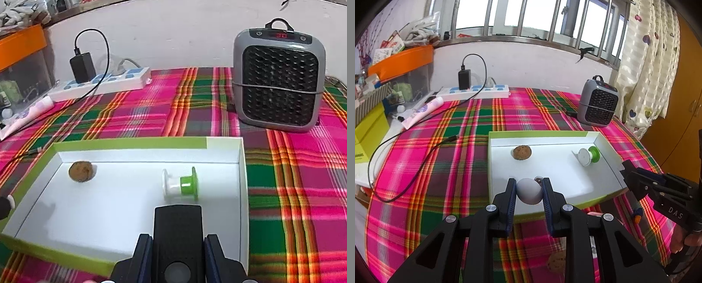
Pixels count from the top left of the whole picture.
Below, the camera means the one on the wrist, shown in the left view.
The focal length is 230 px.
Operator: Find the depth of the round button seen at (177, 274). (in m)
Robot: The round button seen at (177, 274) sits about 0.098 meters away.
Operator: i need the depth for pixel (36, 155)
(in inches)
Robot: I'd estimate 13.2 inches.
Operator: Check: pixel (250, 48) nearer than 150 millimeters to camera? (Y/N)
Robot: N.
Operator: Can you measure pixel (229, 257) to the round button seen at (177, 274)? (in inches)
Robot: approx 3.2 inches
